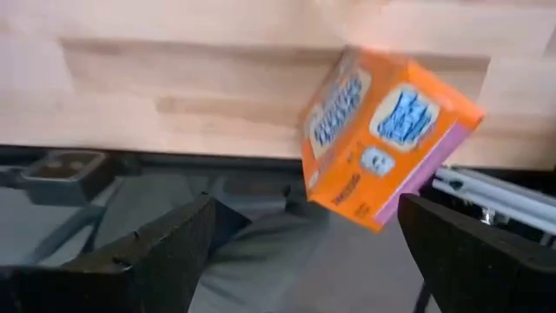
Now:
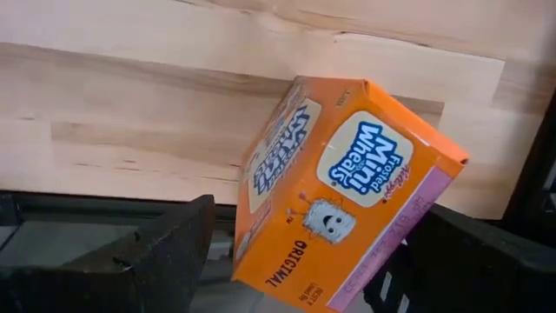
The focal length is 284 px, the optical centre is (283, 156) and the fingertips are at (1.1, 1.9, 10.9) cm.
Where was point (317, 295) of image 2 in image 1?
[367, 211]
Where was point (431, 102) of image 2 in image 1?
[476, 59]
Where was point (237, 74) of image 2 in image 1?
[294, 49]
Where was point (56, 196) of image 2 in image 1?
[164, 154]
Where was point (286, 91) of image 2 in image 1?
[337, 59]
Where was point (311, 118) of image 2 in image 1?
[363, 87]
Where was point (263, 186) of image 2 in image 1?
[324, 139]
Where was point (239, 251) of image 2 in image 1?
[310, 182]
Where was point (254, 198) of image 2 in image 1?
[317, 148]
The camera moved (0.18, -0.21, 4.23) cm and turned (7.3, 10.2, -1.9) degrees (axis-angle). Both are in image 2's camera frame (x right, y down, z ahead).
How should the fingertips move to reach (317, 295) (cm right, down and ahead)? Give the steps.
Match in image 1: (367, 211)
Lens distortion: small
Corrected for the turn = (367, 211) rotated by (-7.3, -10.2, 1.9) degrees = (314, 249)
Disparity in y = 249 − 295 = -46 px
Pixels from centre = 249 − 156 = 93 px
Depth = (focal length × move down − pixels from centre × move ahead) ÷ disparity = (284 × (-0.21) − 93 × 4.23) ÷ (-46) = (-59.64 − 393.39) ÷ (-46) = -453.03 ÷ (-46) = 9.8 cm
Right of the camera = (x − centre x) × depth ÷ focal length = (317 − 283) × 9.8 ÷ 284 = 1.2 cm
Down from the camera = (y − centre y) × depth ÷ focal length = (295 − 156) × 9.8 ÷ 284 = 4.8 cm
Offset = (right, down, depth) − fingertips = (1.2, 4.8, 9.8) − (1.1, 1.9, 10.9) = (0.1, 2.9, -1.1) cm
Between the fingers? no
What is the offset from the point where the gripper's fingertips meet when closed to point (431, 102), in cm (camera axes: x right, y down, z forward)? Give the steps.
Match in image 1: (476, 59)
Lens distortion: small
Corrected for the turn = (476, 59) rotated by (-7.3, -10.2, 1.9) degrees = (407, 110)
Disparity in x = 407 − 431 = -24 px
Pixels from centre = 407 − 283 = 124 px
Depth = (focal length × move right − pixels from centre × move ahead) ÷ disparity = (284 × 0.18 − 124 × 4.23) ÷ (-24) = (51.12 − 524.52) ÷ (-24) = -473.4 ÷ (-24) = 19.7 cm
Right of the camera = (x − centre x) × depth ÷ focal length = (431 − 283) × 19.7 ÷ 284 = 10.3 cm
Down from the camera = (y − centre y) × depth ÷ focal length = (102 − 156) × 19.7 ÷ 284 = -3.7 cm
Offset = (right, down, depth) − fingertips = (10.3, -3.7, 19.7) − (1.1, 1.9, 10.9) = (9.2, -5.6, 8.8) cm
Between the fingers? no
